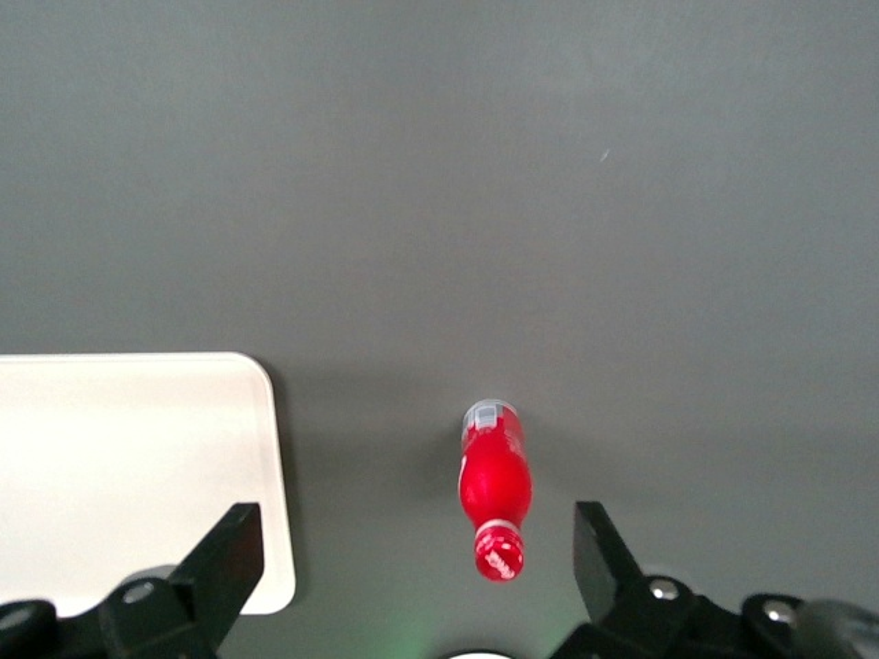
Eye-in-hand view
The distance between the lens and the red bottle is 34.5 centimetres.
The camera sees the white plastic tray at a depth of 49.2 centimetres.
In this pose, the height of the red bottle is 18.0 centimetres.
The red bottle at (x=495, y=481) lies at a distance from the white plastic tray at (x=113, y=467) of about 37.5 centimetres.
